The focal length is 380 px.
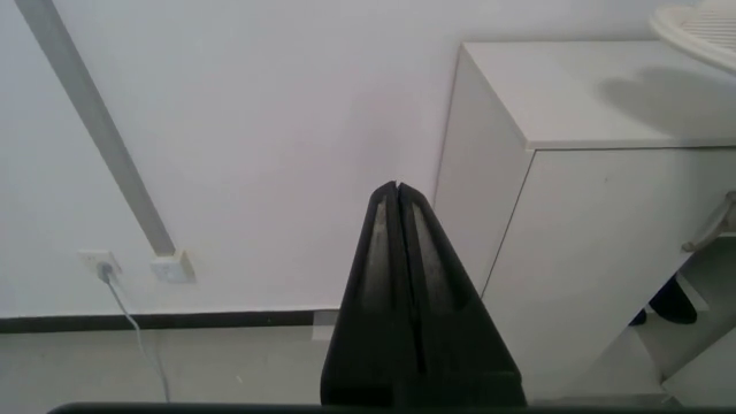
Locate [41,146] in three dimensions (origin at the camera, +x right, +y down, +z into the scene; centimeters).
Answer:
(-49.0, -9.7, 56.9)

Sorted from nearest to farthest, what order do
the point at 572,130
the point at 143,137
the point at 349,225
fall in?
the point at 572,130 < the point at 143,137 < the point at 349,225

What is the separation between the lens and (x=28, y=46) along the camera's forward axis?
1.539 feet

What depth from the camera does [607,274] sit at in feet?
1.384

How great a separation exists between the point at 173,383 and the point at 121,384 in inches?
4.50

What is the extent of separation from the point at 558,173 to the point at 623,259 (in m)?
0.172

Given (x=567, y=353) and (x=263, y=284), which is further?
(x=263, y=284)

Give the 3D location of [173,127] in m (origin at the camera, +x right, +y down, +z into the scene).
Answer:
(-0.283, -0.123, 0.554)

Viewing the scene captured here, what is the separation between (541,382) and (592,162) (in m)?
0.482

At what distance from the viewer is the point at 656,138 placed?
0.296 metres

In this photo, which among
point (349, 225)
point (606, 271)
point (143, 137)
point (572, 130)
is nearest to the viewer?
point (572, 130)

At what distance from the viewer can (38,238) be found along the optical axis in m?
0.703

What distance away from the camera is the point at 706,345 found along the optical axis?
63.4 centimetres

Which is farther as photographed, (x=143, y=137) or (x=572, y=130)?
(x=143, y=137)

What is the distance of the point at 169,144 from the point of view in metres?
0.573

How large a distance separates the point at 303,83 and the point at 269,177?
176 mm

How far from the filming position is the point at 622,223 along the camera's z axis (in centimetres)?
36.1

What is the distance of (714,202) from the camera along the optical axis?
352mm

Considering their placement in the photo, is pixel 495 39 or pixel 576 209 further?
pixel 495 39

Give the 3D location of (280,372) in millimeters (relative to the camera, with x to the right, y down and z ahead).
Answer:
(-195, 367, 855)

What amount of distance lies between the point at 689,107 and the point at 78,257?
96.6 centimetres

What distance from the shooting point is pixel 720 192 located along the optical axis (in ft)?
1.123

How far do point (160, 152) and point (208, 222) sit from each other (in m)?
0.156
